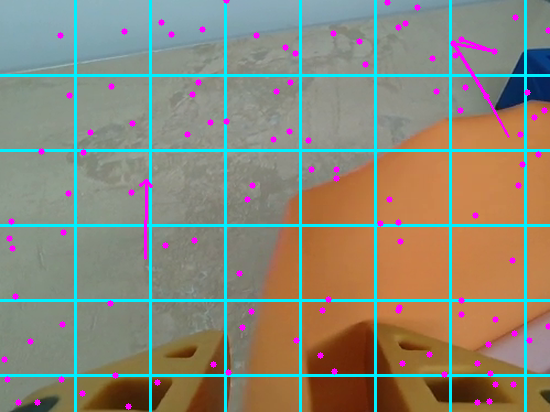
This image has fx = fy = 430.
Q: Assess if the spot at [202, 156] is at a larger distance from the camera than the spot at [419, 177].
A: yep
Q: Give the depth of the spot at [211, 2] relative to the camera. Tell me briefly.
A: Roughly 52.9 cm.
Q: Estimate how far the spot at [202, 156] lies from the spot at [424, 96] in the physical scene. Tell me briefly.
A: About 23.8 cm.
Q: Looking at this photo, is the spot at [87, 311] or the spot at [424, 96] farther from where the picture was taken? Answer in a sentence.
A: It would be the spot at [424, 96].
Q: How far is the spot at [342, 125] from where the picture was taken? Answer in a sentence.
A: The spot at [342, 125] sits about 39.8 cm away.
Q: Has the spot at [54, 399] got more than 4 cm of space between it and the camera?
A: yep
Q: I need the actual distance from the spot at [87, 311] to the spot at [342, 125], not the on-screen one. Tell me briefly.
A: Just about 26.0 cm.
